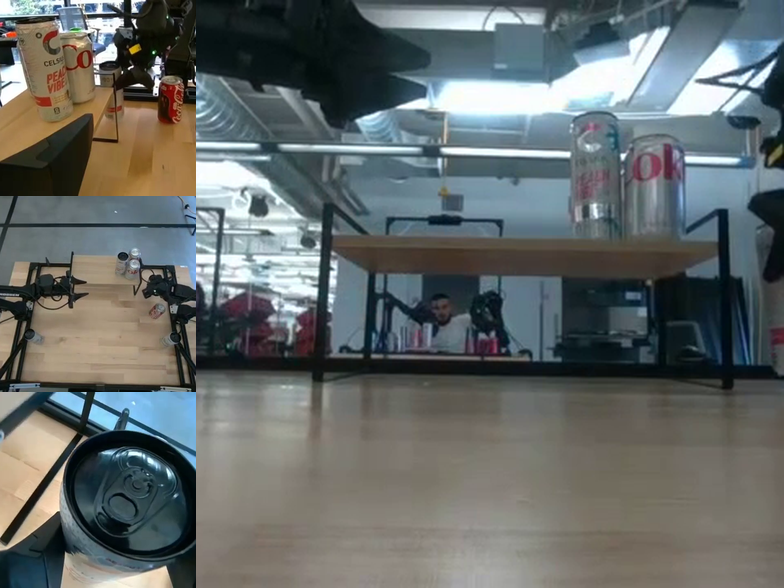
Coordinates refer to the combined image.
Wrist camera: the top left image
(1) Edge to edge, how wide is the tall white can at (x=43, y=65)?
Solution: 6.1 cm.
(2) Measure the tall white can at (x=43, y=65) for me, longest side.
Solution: 15.8 cm.
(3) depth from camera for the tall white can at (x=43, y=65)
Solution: 28.0 cm.
